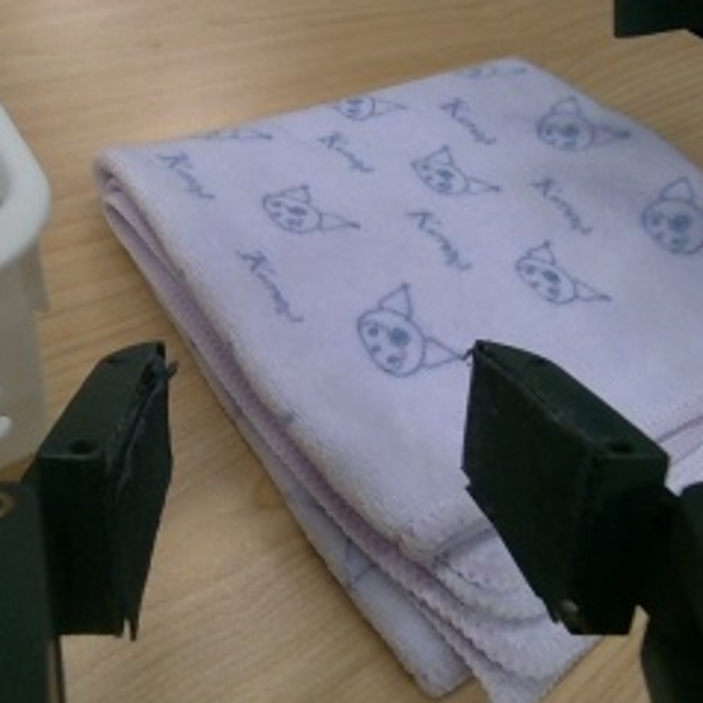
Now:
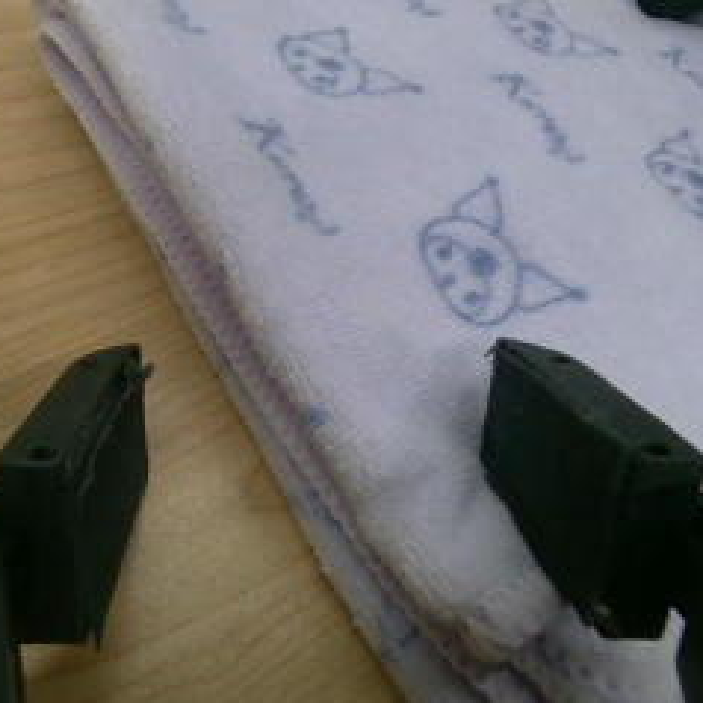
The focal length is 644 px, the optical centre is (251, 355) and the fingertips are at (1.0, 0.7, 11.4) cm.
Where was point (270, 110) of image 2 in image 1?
[257, 246]
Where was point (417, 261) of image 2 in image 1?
[355, 337]
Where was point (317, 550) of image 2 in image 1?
[303, 527]
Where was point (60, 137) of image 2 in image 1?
[117, 267]
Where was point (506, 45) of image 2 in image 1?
[419, 190]
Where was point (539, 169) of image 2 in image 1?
[438, 276]
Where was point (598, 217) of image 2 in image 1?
[479, 303]
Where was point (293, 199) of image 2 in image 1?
[274, 301]
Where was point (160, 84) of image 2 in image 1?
[187, 235]
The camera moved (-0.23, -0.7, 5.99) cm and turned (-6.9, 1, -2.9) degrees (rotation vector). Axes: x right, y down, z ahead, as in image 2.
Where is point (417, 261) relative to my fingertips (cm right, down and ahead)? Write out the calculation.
In image 1: (355, 337)
Lens distortion: small
Without the rotation = (355, 337) rotated by (6.9, -1, 2.9) degrees = (347, 264)
Disparity in x = 347 - 417 = -70 px
Pixels from centre = 347 - 251 = 96 px
Depth = (focal length * move right - pixels from centre * move ahead) / disparity = (644 * (-0.23) - 96 * 5.99) / (-70) = (-148.12 - 575.04) / (-70) = -723.16 / (-70) = 10.3 cm
Right of the camera = (x - centre x) * depth / focal length = (417 - 251) * 10.3 / 644 = 2.7 cm
Down from the camera = (y - centre y) * depth / focal length = (261 - 355) * 10.3 / 644 = -1.5 cm
Offset = (right, down, depth) - fingertips = (2.7, -1.5, 10.3) - (1.0, 0.7, 11.4) = (1.7, -2.2, -1.1) cm
Between the fingers? no
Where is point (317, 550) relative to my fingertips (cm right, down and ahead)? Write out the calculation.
In image 1: (303, 527)
Lens distortion: small
Without the rotation = (303, 527) rotated by (6.9, -1, 2.9) degrees = (284, 448)
Disparity in y = 448 - 550 = -102 px
Pixels from centre = 448 - 355 = 93 px
Depth = (focal length * move down - pixels from centre * move ahead) / disparity = (644 * (-0.7) - 93 * 5.99) / (-102) = (-450.8 - 557.07) / (-102) = -1007.87 / (-102) = 9.9 cm
Right of the camera = (x - centre x) * depth / focal length = (317 - 251) * 9.9 / 644 = 1.0 cm
Down from the camera = (y - centre y) * depth / focal length = (550 - 355) * 9.9 / 644 = 3.0 cm
Offset = (right, down, depth) - fingertips = (1.0, 3.0, 9.9) - (1.0, 0.7, 11.4) = (0.0, 2.3, -1.5) cm
Between the fingers? maybe
